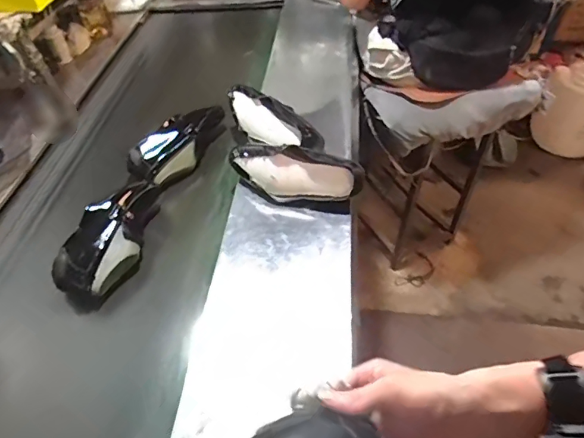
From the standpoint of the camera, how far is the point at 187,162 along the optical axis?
105.3cm

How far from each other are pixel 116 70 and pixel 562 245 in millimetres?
1698

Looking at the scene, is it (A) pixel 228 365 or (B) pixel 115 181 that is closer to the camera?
(A) pixel 228 365

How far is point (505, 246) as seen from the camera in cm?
178.8

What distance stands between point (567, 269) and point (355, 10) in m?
1.177

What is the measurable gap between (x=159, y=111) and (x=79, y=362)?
1.127 meters

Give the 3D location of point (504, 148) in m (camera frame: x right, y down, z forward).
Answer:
(0.895, -0.296, 1.979)

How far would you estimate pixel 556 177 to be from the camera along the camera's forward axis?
1.883 meters

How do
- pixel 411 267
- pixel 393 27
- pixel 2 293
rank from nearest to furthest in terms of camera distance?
pixel 2 293 → pixel 393 27 → pixel 411 267

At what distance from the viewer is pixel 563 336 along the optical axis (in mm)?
1581

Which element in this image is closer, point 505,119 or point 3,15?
point 3,15

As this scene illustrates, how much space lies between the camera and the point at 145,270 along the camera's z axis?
0.876 meters

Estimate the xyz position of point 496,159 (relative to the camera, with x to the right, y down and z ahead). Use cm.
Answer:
(85.8, -25.0, 197.6)

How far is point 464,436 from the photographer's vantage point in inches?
16.19

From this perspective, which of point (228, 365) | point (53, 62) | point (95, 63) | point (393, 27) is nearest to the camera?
point (228, 365)

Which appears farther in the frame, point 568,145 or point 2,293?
point 568,145

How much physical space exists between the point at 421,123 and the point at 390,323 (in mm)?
850

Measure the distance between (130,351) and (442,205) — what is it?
1.413 metres

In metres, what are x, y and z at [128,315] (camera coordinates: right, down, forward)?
(-0.283, 0.167, 0.817)

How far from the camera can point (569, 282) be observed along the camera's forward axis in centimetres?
166.9

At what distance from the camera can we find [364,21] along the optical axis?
1.401 metres

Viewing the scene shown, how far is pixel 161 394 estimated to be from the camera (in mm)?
711

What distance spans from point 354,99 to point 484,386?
89.4 centimetres
